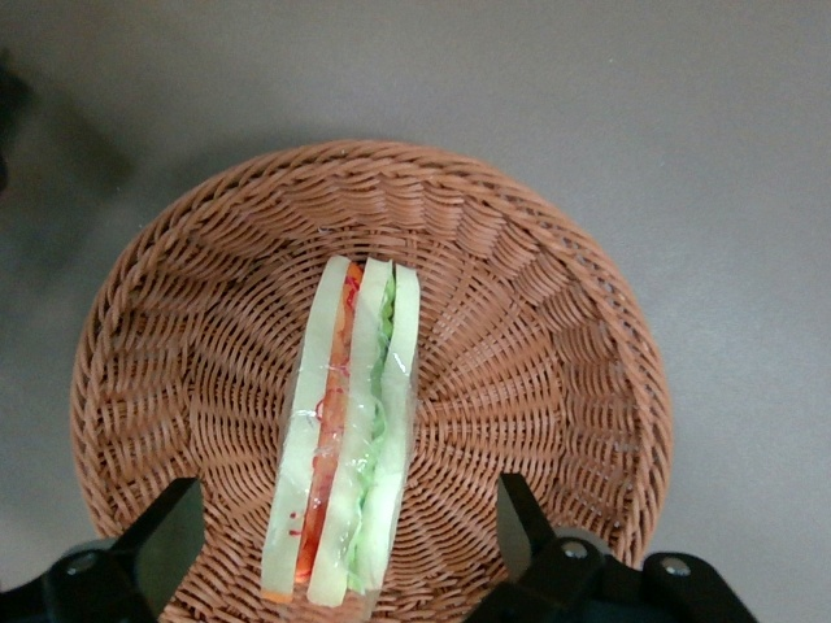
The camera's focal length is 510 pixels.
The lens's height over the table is 282 millimeters.
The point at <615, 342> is 55 millimeters above the table.
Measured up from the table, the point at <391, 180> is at 51 millimeters.
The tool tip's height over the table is 131 millimeters.
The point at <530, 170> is 0 millimeters above the table.
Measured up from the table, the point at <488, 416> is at 20 millimeters.
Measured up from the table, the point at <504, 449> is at 19 millimeters.
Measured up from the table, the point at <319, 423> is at 96 millimeters.
